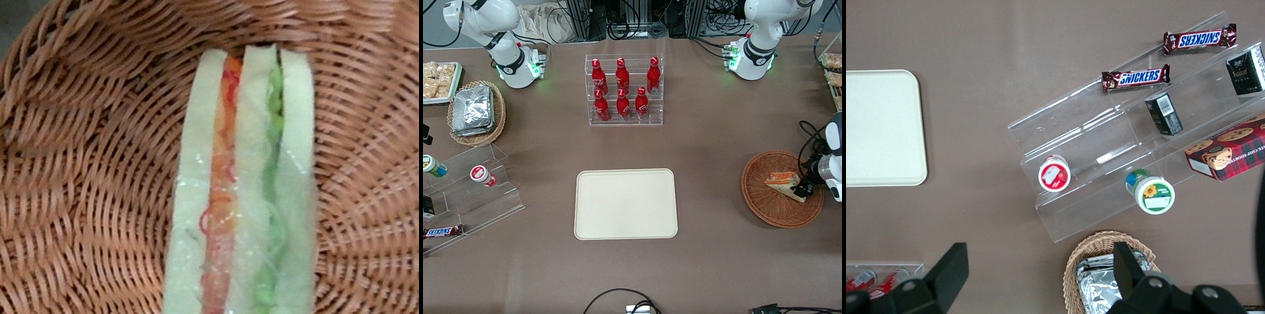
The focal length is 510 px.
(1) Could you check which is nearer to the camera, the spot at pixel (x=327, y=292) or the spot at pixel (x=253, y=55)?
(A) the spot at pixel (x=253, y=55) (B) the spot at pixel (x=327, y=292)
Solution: A
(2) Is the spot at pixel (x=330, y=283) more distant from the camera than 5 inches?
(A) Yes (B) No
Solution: A
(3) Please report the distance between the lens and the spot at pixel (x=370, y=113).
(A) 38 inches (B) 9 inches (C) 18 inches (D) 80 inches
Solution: B
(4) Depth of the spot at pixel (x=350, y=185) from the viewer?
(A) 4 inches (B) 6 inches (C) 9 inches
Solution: C
